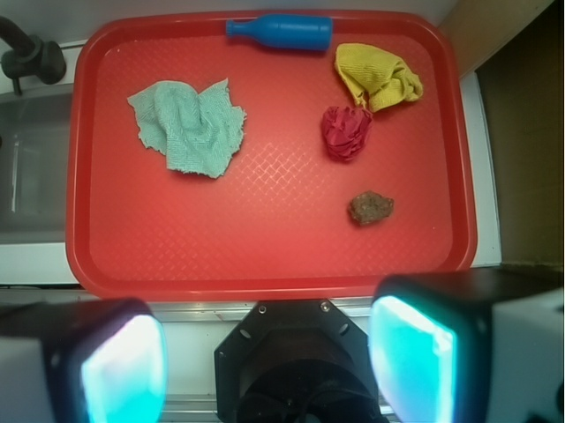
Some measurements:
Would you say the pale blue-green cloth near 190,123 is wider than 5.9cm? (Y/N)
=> Y
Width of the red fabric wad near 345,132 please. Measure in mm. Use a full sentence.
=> The red fabric wad near 345,132 is approximately 48mm in width.
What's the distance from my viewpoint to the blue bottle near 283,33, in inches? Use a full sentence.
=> The blue bottle near 283,33 lies at roughly 12.0in from the camera.
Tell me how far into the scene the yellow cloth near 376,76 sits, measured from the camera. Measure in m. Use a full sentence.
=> The estimated depth of the yellow cloth near 376,76 from the camera is 0.283m.
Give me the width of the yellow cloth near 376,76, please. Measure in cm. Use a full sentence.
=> For the yellow cloth near 376,76, the width is 5.8cm.
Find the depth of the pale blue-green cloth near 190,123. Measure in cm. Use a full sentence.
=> In this image, the depth of the pale blue-green cloth near 190,123 is roughly 29.9cm.
